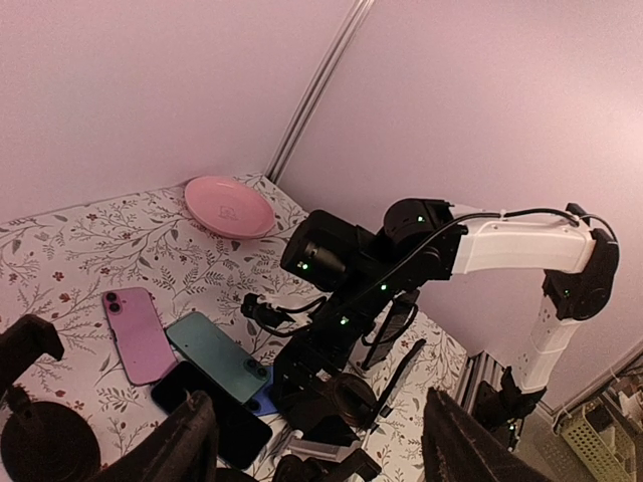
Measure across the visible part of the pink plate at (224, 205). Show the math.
Real span ≈ 19.5 cm
Edge pixels: (186, 187), (270, 228)
Apparent span = √((270 - 186)² + (228 - 187)²) = 93 px
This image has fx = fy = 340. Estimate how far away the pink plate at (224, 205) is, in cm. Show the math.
Distance from the camera = focal length · real span / apparent span = 340 · 19.5 / 93 = 71.3 cm
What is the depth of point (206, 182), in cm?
71.1
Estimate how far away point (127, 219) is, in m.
0.54
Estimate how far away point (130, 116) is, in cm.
48.4
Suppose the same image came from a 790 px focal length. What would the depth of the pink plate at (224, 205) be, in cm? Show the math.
Distance from the camera = focal length · real span / apparent span = 790 · 19.5 / 93 = 165.6 cm
